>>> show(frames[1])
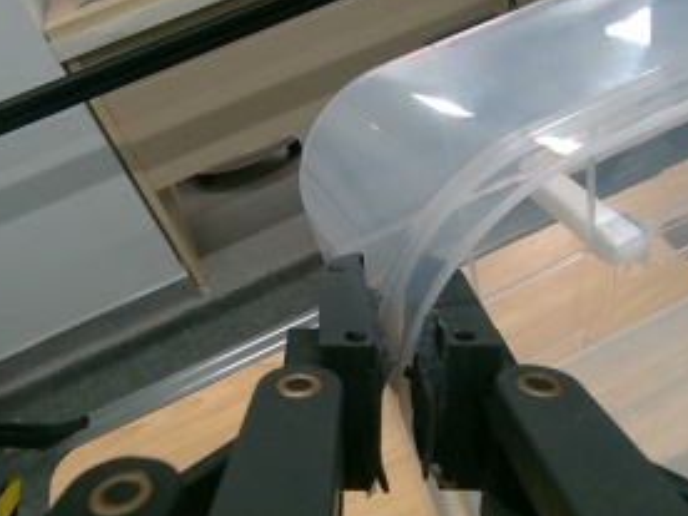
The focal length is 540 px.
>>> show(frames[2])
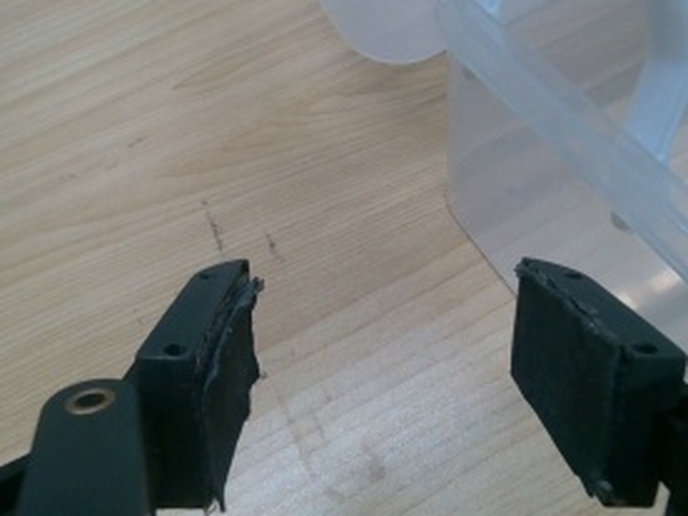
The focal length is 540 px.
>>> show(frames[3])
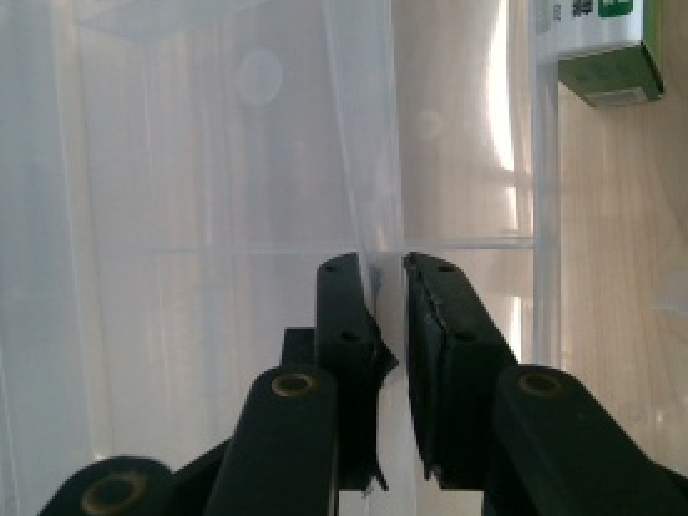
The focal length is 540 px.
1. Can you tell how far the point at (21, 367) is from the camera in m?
0.29
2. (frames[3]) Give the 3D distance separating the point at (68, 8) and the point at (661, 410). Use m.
0.32
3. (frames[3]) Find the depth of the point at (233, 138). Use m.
0.21
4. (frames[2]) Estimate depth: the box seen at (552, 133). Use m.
0.13
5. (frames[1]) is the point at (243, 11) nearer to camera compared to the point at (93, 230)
Yes
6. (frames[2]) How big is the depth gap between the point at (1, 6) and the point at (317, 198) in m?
0.10
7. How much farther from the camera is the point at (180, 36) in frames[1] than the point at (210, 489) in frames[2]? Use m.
0.80
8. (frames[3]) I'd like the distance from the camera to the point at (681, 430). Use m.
0.23
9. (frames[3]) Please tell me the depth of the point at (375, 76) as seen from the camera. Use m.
0.13
